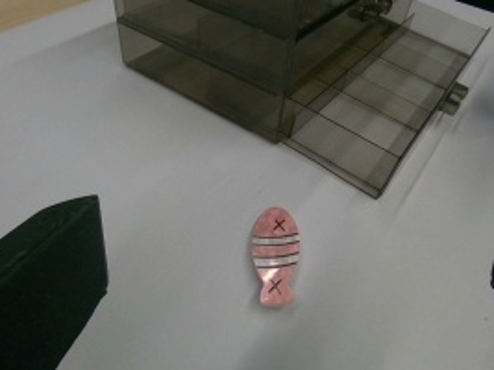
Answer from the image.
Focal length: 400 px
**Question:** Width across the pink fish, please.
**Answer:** 2.2 cm.

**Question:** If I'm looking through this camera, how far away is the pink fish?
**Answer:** 19.9 cm.

